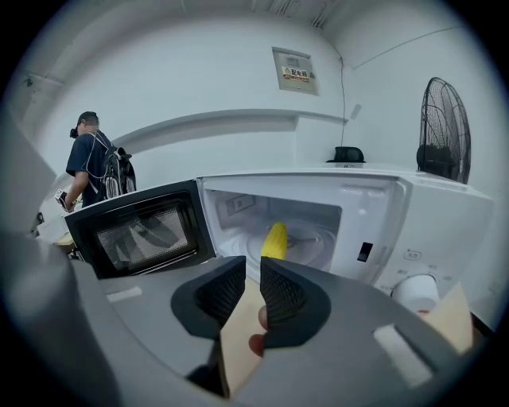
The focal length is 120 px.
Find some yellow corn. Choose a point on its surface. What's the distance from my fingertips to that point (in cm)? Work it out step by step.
Where the fingertips would meet: pixel (247, 256), depth: about 10.7 cm
Yellow corn: pixel (274, 241), depth: about 25.6 cm
Ahead = object depth - fingertip depth = 25.6 - 10.7 = 14.9 cm
Right of the fingertips: about 5.0 cm
Down from the fingertips: about 3.8 cm
Straight-line distance = sqrt(ahead^2 + right^2 + down^2) = sqrt(14.9^2 + 5.0^2 + 3.8^2) = 16.2 cm
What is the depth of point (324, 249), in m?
0.271
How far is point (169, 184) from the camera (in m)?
0.241
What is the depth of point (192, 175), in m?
1.031
